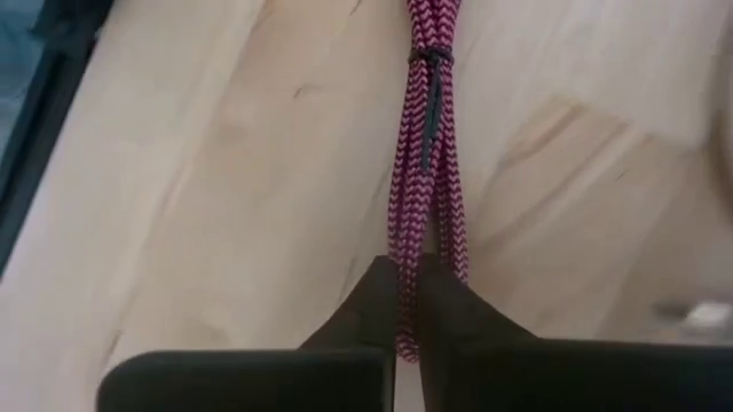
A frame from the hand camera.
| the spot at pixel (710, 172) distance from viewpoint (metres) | 0.099 |
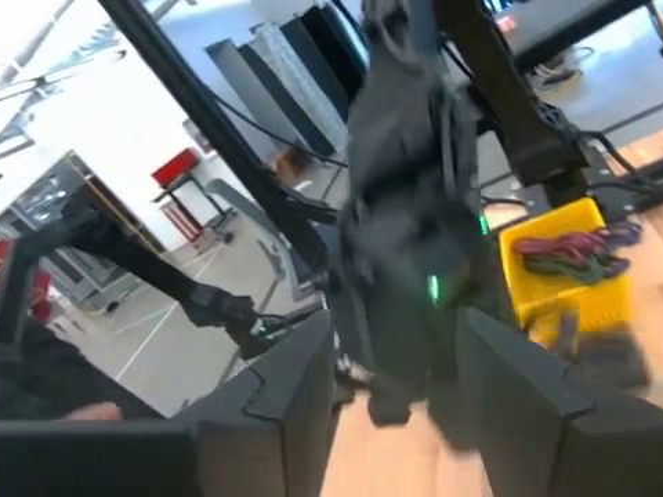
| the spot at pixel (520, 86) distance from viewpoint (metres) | 0.477 |
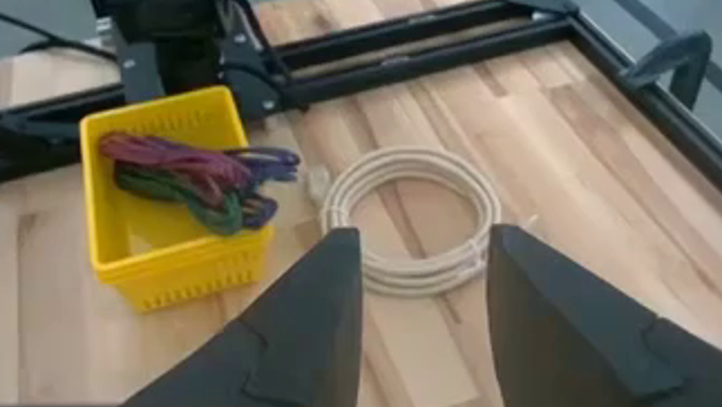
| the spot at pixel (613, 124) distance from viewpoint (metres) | 0.625 |
